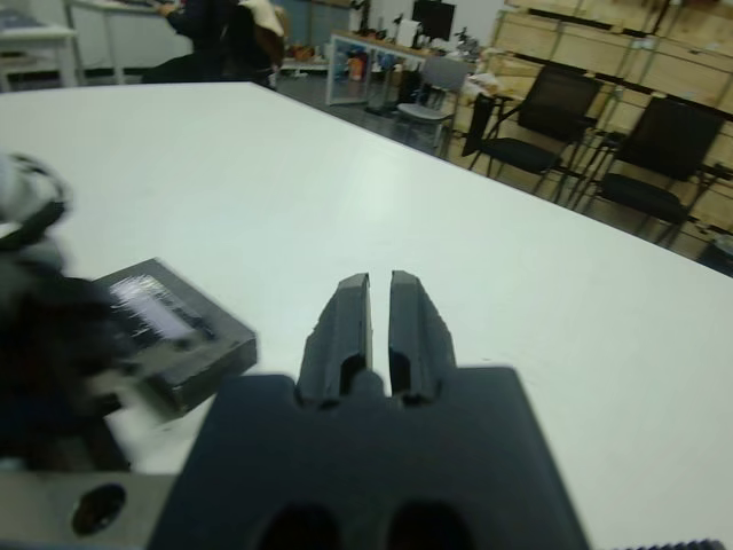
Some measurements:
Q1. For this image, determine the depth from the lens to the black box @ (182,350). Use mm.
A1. roughly 199 mm

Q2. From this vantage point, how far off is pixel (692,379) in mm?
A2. roughly 292 mm

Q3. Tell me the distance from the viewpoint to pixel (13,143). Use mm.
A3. roughly 426 mm

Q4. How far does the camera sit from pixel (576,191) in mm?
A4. roughly 2711 mm

